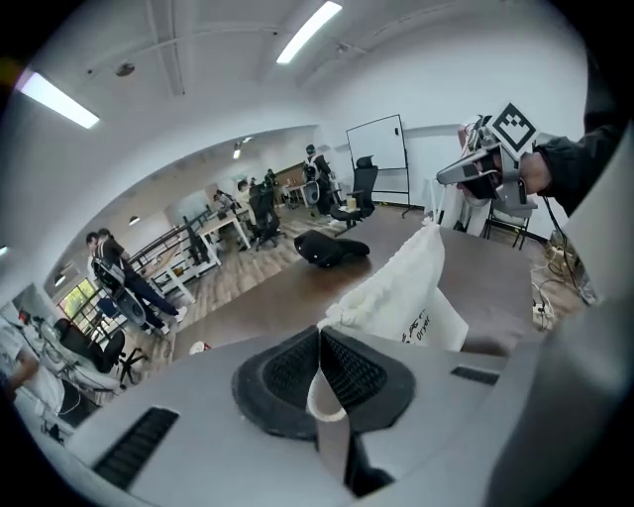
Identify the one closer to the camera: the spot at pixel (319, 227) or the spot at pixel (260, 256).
The spot at pixel (260, 256).
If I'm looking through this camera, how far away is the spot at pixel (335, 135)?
~2.87m.
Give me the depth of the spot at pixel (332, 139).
~2.99m.
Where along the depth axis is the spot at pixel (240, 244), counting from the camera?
~3.27m.
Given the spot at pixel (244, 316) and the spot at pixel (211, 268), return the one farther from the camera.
The spot at pixel (211, 268).
